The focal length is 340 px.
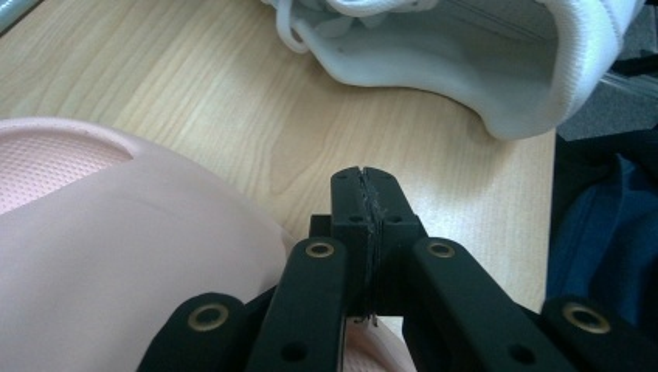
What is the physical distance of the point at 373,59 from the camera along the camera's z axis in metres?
0.169

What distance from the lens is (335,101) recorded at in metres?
0.178

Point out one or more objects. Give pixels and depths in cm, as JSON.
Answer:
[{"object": "white sneaker", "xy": [466, 62], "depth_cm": 18.5}, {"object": "pink slipper", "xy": [117, 256], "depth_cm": 12.4}]

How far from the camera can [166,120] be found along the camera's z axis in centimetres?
16.3

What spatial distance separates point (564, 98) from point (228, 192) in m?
0.136

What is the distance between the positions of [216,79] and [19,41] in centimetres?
10.4

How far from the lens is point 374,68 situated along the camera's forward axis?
0.167m

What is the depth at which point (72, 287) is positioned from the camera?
4.53 inches

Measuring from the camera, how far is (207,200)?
14.2 cm

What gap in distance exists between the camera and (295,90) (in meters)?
0.179

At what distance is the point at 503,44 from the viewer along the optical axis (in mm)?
186

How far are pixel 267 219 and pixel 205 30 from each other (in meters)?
0.123

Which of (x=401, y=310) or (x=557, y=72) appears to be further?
(x=557, y=72)

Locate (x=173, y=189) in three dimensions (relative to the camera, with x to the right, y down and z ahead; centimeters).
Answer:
(-6.6, 0.1, 14.3)

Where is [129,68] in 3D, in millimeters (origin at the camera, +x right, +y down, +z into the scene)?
(-104, -61, 174)

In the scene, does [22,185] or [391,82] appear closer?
[22,185]

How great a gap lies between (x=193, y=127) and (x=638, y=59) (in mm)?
1359
